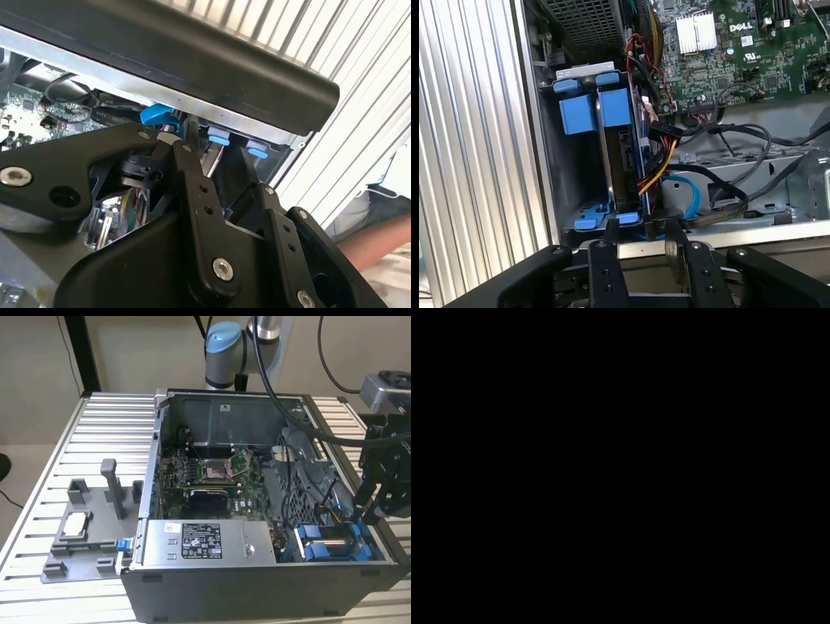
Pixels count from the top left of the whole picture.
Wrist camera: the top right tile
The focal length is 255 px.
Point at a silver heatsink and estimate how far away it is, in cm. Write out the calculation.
Pixel: (696, 33)
Endpoints: (677, 35), (715, 30)
Apparent size = √((715 − 677)² + (35 − 30)²) = 38 px
Real size ≈ 4.4 cm
Distance from the camera = focal length × real size / apparent size = 255 × 4.4 / 38 = 29.5 cm
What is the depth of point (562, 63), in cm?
20.6
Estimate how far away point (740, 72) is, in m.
0.311
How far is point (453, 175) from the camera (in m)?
0.379
